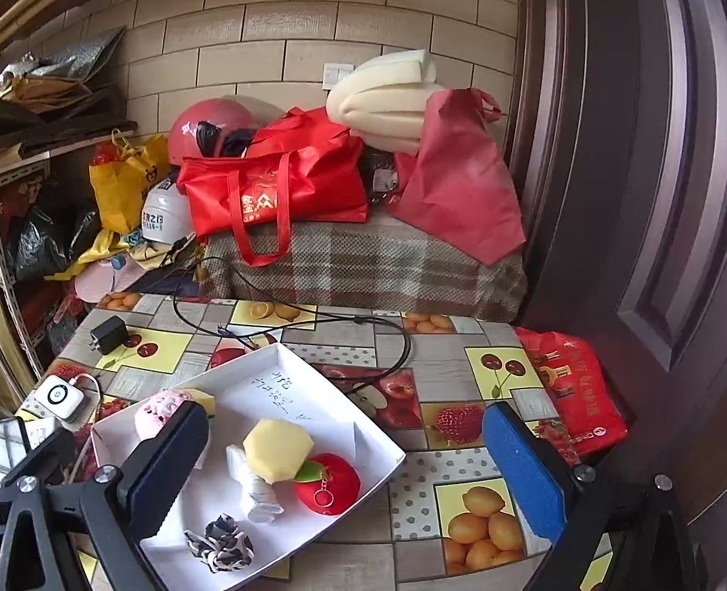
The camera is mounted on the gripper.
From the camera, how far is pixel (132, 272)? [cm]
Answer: 69.4 cm.
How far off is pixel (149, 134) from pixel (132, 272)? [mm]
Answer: 484 mm.
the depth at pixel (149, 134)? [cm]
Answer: 79.5 cm.
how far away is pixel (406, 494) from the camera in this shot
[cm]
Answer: 32.2 cm.
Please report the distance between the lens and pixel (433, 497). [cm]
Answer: 32.2 cm.
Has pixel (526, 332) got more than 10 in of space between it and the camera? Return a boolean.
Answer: True
